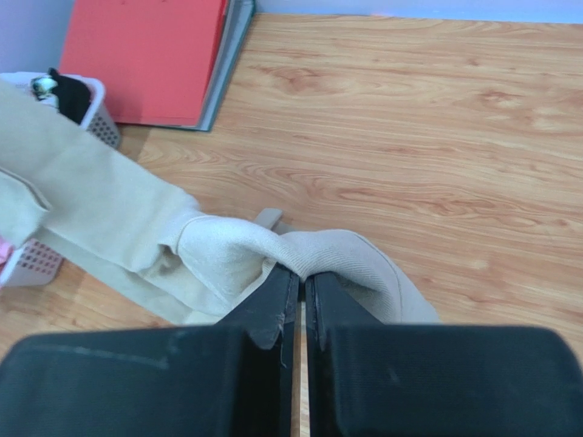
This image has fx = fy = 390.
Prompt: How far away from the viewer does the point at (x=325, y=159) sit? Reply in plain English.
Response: The point at (x=325, y=159) sits 58.5 cm from the camera.

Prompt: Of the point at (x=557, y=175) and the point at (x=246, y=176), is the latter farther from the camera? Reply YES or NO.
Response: YES

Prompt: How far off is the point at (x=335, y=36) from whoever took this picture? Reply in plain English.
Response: The point at (x=335, y=36) appears at a camera distance of 67.6 cm.

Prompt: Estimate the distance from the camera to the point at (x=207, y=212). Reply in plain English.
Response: The camera depth at the point at (x=207, y=212) is 59.7 cm.

